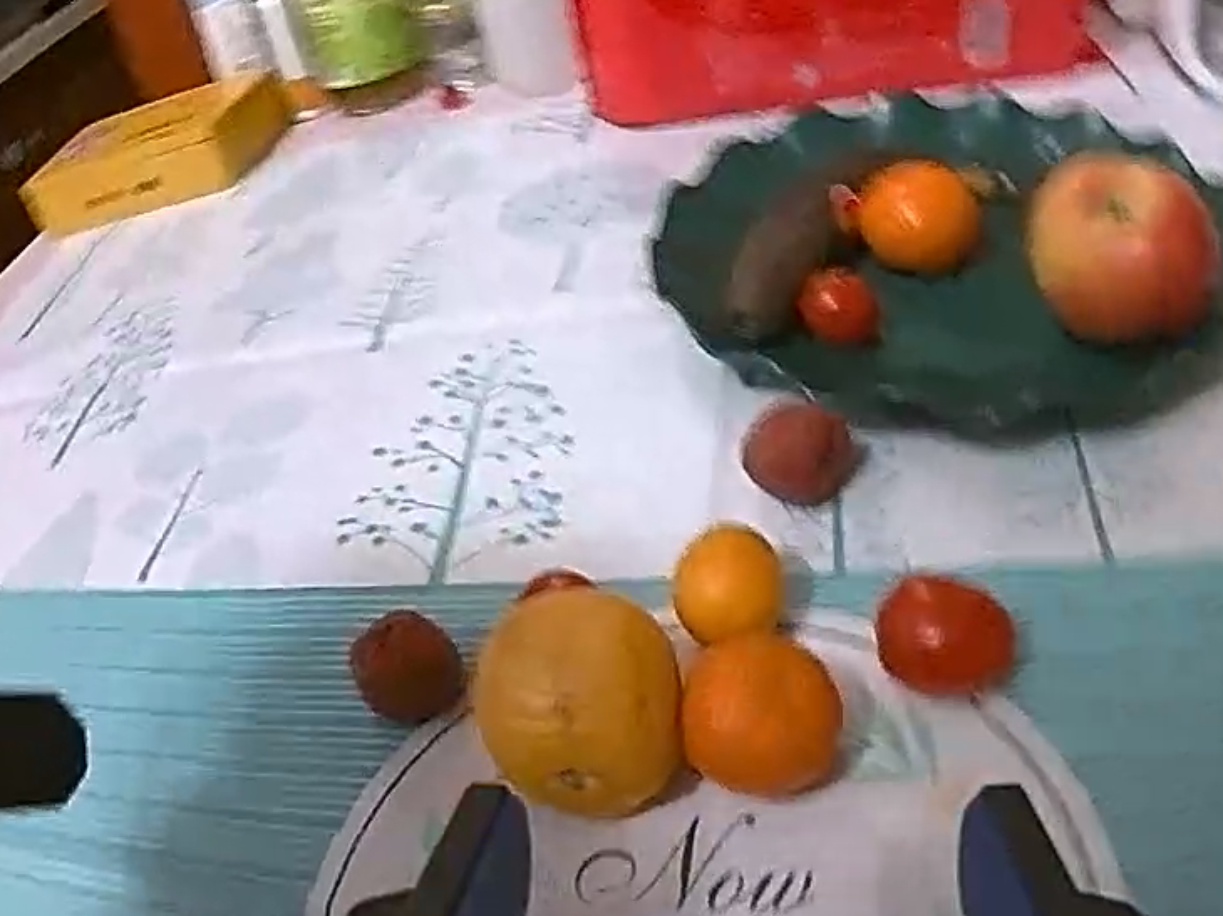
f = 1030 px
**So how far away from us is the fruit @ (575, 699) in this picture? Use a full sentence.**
The distance between the camera and the fruit @ (575, 699) comes out to 22.5 cm.

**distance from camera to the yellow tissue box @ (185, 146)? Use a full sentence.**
Seen from the camera, the yellow tissue box @ (185, 146) lies at a depth of 56.2 cm.

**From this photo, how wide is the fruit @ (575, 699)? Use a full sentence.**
The real-world width of the fruit @ (575, 699) is close to 4.9 cm.

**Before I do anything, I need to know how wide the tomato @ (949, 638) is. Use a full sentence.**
Side to side, the width of the tomato @ (949, 638) is about 3.6 cm.

